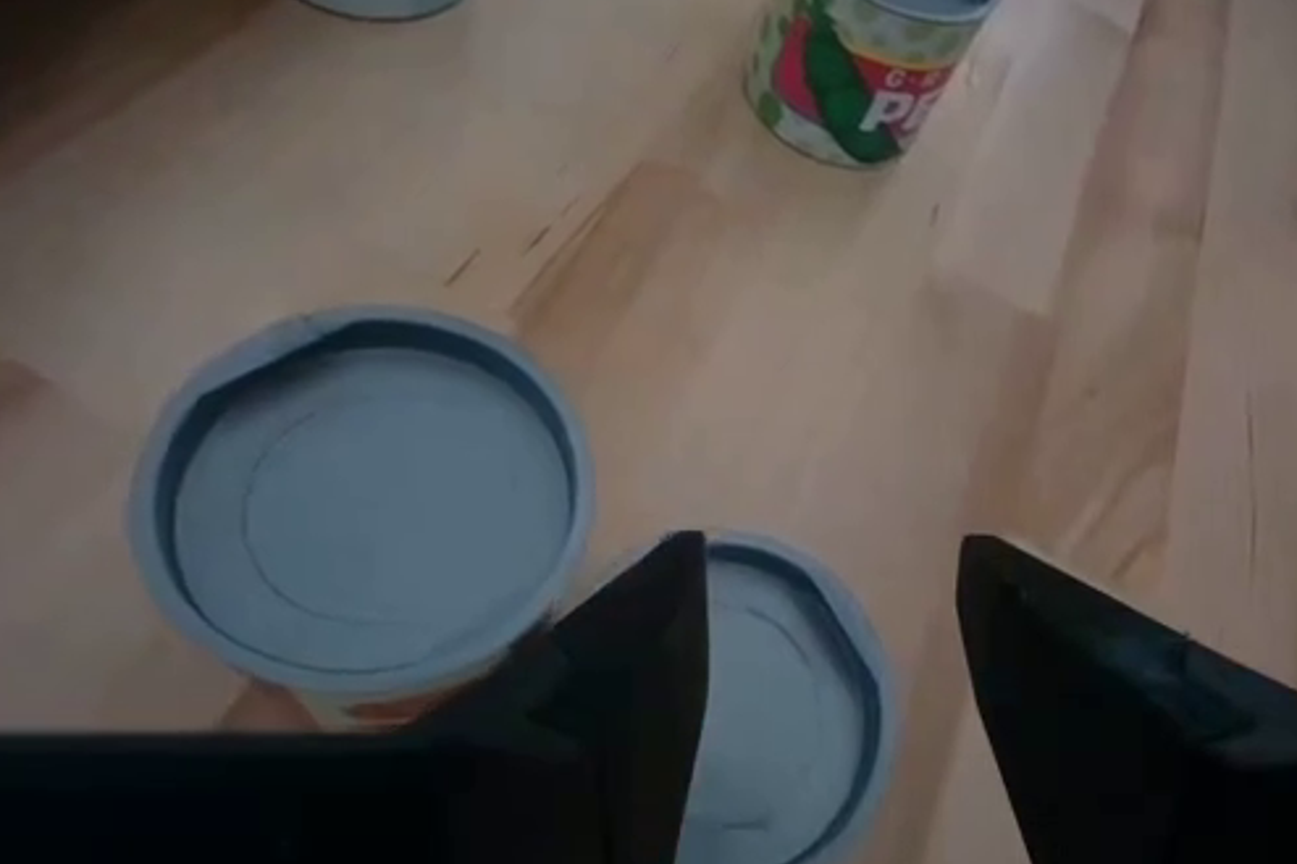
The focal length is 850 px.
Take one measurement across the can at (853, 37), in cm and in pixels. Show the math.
Physical size ≈ 5.9 cm
Edges: (770, 5), (951, 75)
Size in pixels = √((951 − 770)² + (75 − 5)²) = 194 px
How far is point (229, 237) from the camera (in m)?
0.203
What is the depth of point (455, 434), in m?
0.144
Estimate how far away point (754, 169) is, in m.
0.268
